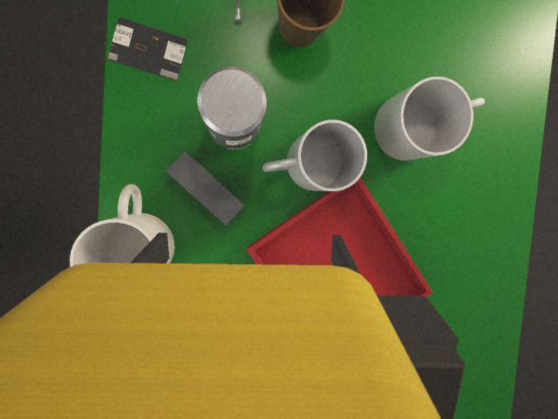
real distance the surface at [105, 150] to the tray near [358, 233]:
349 mm
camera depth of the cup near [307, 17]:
445 mm
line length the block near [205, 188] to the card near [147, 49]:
188 mm
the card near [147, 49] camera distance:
427 mm
